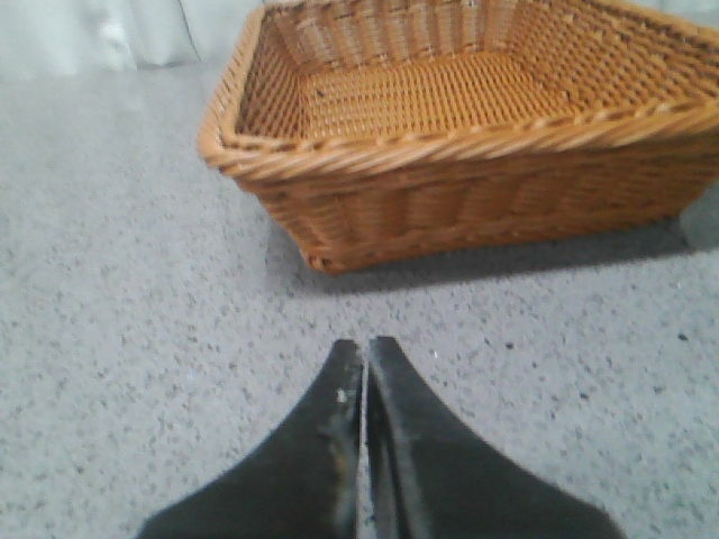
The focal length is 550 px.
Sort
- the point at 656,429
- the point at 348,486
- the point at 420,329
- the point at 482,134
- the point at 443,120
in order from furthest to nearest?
the point at 443,120, the point at 420,329, the point at 482,134, the point at 656,429, the point at 348,486

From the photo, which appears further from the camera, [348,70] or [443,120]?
[348,70]

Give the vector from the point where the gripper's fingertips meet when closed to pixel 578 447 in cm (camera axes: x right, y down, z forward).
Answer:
(6.4, 2.5, 4.6)

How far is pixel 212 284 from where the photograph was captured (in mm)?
246

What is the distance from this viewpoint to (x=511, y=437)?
167 mm

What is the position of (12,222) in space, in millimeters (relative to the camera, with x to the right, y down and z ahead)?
(-194, -13, 312)

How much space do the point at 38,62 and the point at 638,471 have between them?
0.644 metres

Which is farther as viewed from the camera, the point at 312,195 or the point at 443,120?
the point at 443,120

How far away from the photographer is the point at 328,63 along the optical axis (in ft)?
1.531

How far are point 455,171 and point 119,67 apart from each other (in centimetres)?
51.4

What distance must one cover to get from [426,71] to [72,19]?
1.213ft

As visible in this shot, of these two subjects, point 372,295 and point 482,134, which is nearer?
point 482,134

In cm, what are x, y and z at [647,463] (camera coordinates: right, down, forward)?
(8.0, 6.0, 15.6)

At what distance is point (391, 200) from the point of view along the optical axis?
0.206m

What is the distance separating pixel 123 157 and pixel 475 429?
12.32 inches

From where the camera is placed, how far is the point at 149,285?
0.249m

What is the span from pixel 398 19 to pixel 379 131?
159 mm

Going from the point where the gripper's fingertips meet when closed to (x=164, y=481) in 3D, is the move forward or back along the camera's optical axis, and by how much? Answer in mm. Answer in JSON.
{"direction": "forward", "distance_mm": 48}

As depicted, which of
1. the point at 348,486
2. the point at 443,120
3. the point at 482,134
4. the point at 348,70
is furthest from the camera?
the point at 348,70

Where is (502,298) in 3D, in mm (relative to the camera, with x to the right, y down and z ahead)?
(57, 20, 221)

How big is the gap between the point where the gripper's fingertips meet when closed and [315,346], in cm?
9.2

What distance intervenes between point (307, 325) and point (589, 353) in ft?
0.339

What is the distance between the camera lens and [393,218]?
21.6 cm

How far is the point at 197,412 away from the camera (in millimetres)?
185

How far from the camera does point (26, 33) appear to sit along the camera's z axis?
0.564m

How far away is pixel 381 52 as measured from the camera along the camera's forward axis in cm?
46.9

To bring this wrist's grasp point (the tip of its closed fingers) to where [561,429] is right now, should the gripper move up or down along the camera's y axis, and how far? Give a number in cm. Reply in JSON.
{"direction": "down", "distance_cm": 2.2}
